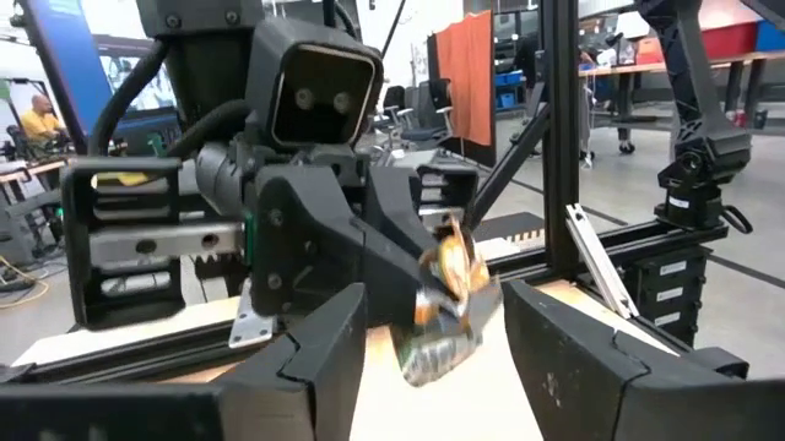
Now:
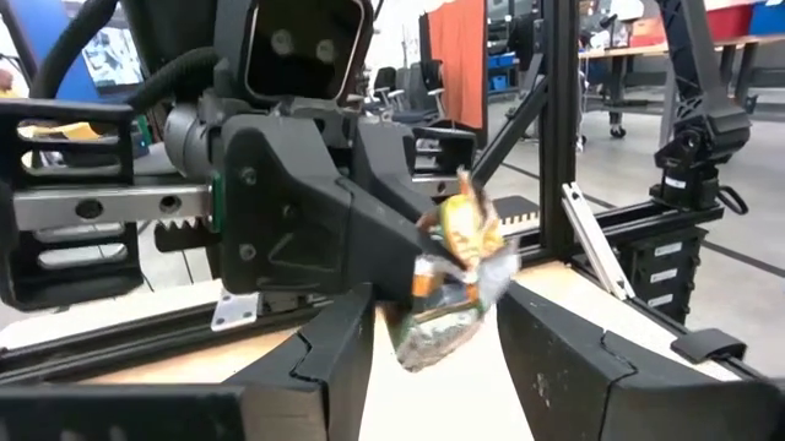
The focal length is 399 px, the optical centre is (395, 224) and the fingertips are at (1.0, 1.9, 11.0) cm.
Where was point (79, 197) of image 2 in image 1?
[139, 238]
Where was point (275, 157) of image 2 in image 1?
[299, 202]
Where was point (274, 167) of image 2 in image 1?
[297, 209]
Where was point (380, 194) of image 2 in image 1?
[389, 232]
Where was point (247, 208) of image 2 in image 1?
[273, 244]
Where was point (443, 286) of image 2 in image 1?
[439, 314]
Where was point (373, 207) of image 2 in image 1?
[382, 245]
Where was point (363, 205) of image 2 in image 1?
[374, 243]
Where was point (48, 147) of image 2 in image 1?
[113, 196]
